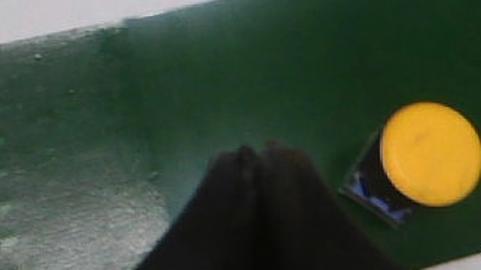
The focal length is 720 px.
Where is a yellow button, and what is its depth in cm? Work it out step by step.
Position in the image: (430, 147)
Opposite edges: (431, 103), (431, 204)
Apparent size = 204 - 103 = 101 px
Physical size ≈ 4.0 cm
Depth = focal length * physical size / apparent size = 720 * 4.0 / 101 = 28.5 cm
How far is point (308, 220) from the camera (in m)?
0.092
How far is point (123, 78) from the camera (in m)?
0.335
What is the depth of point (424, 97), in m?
0.347
